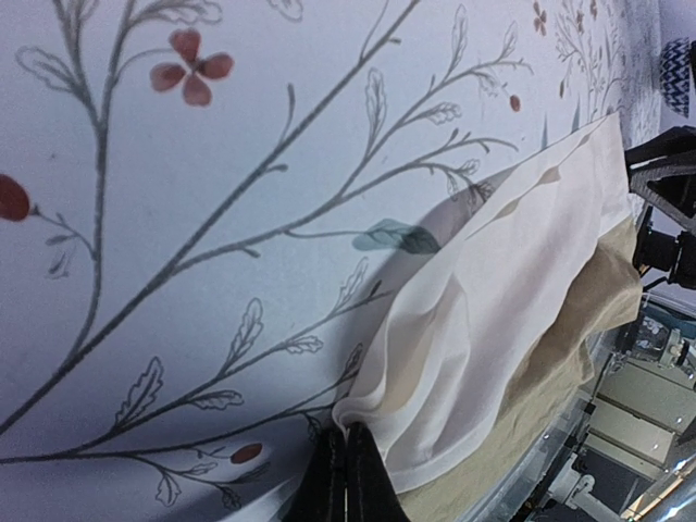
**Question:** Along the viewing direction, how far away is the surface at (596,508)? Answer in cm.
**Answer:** Roughly 73.0 centimetres from the viewpoint.

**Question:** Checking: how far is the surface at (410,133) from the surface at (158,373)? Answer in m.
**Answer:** Somewhere around 0.072 metres.

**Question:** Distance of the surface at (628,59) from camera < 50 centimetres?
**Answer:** yes

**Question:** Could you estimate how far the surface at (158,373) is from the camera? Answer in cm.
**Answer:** I'd say 5.8 centimetres.

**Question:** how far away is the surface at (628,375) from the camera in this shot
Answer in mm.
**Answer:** It's about 3767 millimetres away.

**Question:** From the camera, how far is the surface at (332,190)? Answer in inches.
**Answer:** Around 2.8 inches.

